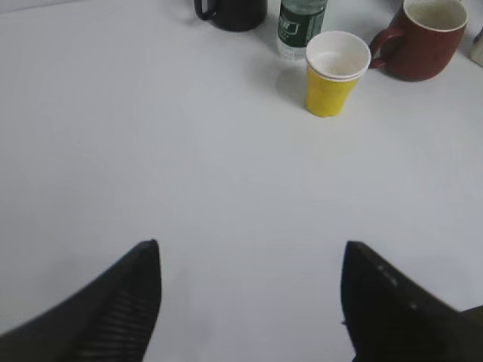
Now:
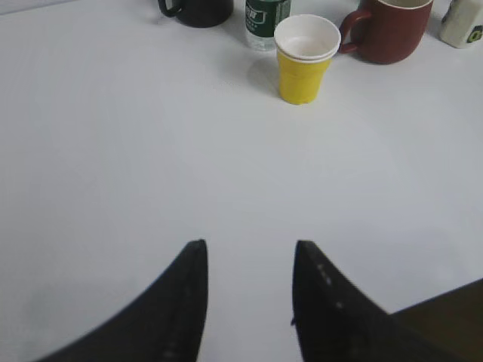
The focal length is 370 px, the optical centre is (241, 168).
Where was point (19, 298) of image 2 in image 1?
[54, 285]
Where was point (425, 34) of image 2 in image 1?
[455, 53]
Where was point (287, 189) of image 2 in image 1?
[306, 202]
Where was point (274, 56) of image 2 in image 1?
[303, 66]
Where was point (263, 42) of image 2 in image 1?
[293, 52]
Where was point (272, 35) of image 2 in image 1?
[302, 46]
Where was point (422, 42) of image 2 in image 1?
[451, 61]
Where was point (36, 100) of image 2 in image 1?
[74, 96]
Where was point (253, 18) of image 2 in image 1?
[285, 28]
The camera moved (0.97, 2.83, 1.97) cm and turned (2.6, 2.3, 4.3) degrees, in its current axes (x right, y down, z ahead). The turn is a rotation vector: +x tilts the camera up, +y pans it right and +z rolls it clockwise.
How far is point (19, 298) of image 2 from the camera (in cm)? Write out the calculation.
In image 1: (54, 285)
Lens distortion: small
Corrected for the turn = (54, 285) rotated by (-2.6, -2.3, -4.3) degrees = (42, 321)
Disparity in x = 42 - 19 = 23 px
Pixels from centre = 42 - 241 = -199 px
Depth = (focal length * move right - pixels from centre * move ahead) / disparity = (370 * 0.97 - (-199) * 1.97) / 23 = (358.9 - (-392.03)) / 23 = 750.93 / 23 = 32.6 cm
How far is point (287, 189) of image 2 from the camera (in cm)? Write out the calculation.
In image 1: (306, 202)
Lens distortion: small
Corrected for the turn = (306, 202) rotated by (-2.6, -2.3, -4.3) degrees = (294, 214)
Disparity in y = 214 - 189 = 25 px
Pixels from centre = 214 - 168 = 46 px
Depth = (focal length * move down - pixels from centre * move ahead) / disparity = (370 * 2.83 - 46 * 1.97) / 25 = (1047.1 - 90.62) / 25 = 956.48 / 25 = 38.3 cm
